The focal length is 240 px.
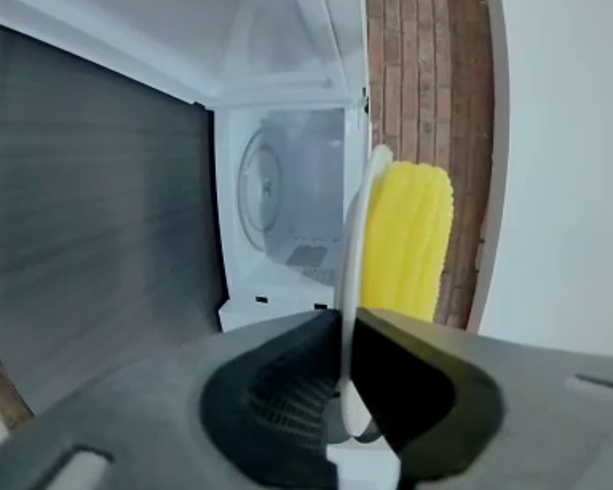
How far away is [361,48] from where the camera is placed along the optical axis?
5.71 inches

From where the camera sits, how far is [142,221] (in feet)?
0.878

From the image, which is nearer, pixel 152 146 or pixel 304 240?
pixel 152 146

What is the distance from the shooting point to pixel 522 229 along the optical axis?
0.566 meters

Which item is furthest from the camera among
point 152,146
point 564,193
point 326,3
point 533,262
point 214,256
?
point 533,262

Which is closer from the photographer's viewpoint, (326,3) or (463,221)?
(326,3)

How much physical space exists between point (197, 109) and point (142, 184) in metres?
0.139

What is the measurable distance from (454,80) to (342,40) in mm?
716

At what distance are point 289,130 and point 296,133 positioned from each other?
18 millimetres

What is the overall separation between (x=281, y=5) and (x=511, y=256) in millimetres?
857

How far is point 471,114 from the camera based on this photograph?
1.924ft

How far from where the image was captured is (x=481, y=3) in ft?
1.380

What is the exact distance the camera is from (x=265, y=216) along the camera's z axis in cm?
49.8

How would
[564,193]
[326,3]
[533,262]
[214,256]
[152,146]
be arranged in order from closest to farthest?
[326,3] → [152,146] → [214,256] → [564,193] → [533,262]

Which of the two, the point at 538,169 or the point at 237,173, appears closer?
the point at 237,173

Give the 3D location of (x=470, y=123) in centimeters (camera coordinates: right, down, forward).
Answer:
(52.7, -38.2, 59.9)

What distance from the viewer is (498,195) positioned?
58.0cm

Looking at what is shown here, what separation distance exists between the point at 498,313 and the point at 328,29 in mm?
953

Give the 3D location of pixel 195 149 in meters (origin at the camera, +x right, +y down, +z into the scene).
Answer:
(-0.168, -0.135, 0.328)

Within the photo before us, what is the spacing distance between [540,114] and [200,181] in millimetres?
881

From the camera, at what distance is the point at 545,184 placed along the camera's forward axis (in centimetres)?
49.7

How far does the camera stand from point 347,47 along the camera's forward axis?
0.481 ft

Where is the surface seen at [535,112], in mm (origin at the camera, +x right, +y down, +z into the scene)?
(655, -359, 432)
